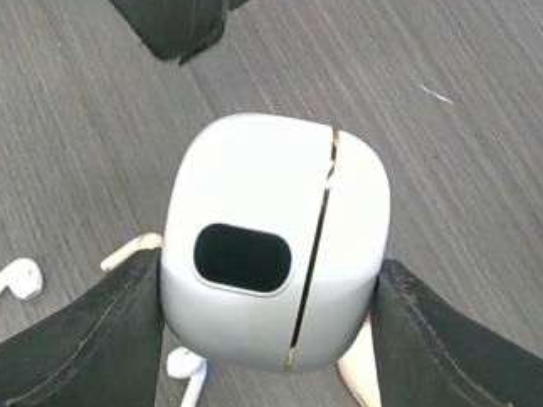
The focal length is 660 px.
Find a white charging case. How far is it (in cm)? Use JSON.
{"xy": [281, 200], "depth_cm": 12.5}
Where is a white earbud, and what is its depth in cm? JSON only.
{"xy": [19, 276], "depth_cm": 29.3}
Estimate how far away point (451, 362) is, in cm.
8.5
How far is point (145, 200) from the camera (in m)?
0.336
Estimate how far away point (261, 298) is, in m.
0.129
